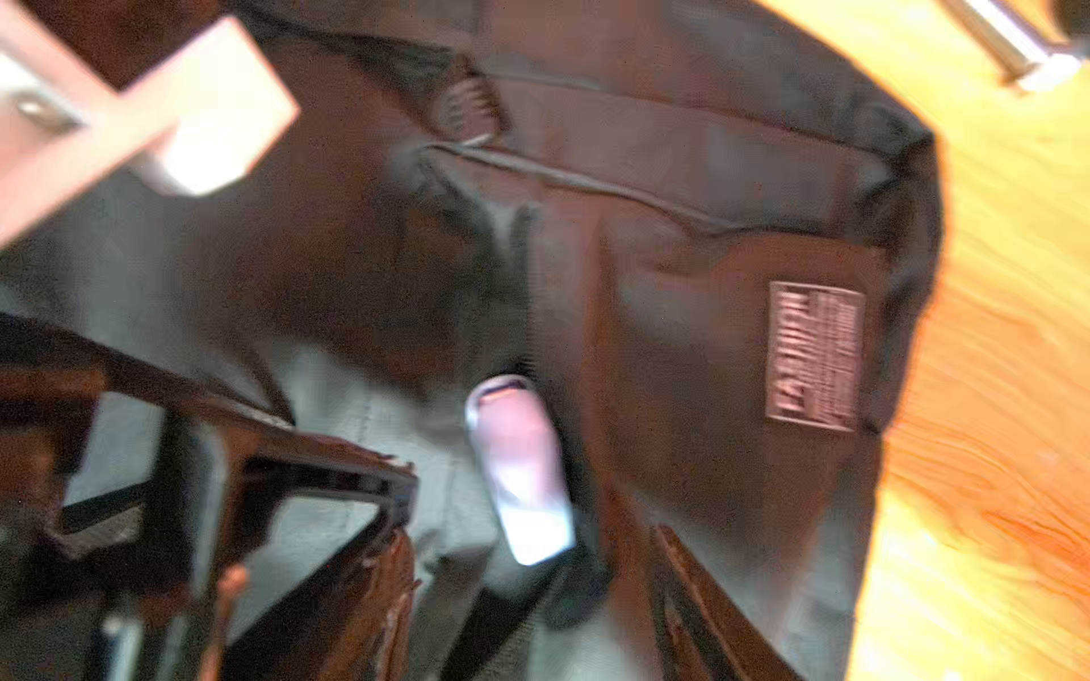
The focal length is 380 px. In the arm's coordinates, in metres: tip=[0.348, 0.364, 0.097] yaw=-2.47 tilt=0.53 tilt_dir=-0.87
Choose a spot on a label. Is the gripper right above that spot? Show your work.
Label: at (815, 315)
Spot straight below the gripper: (532, 495)
Gap right in the image ≈ 0.096 m
Gap up in the image ≈ 0.057 m
Image right, in the arm's axes = (cos(yaw), sin(yaw)) = (cos(-2.47), sin(-2.47)) = (-0.783, -0.622)
Image up, in the arm's axes = (-sin(yaw), cos(yaw)) = (0.622, -0.783)
Move = gap right × image right + gap up × image up = 0.096 × (-0.783, -0.622) + 0.057 × (0.622, -0.783) = (-0.040, -0.104) m
Goal = tip + move = (0.348, 0.364) + (-0.040, -0.104) = (0.308, 0.260) m
Distance to move = √((-0.040)² + (-0.104)²) = 0.111 m
Lined up (within 0.02 m)? 0.111 ≥ 0.02, so no
